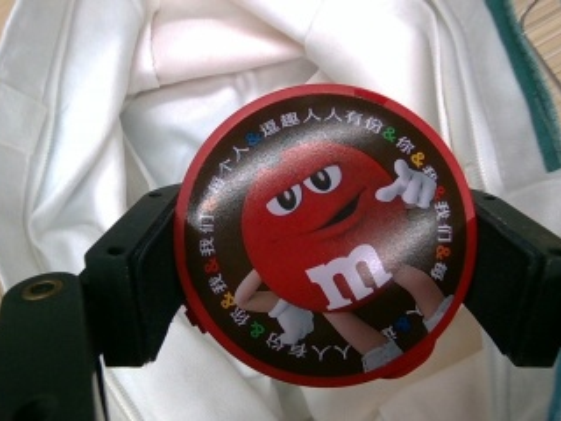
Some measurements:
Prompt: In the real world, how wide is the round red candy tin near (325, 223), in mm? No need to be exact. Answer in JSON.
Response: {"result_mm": 62}

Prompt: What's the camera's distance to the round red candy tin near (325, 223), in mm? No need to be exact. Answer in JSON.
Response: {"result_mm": 77}

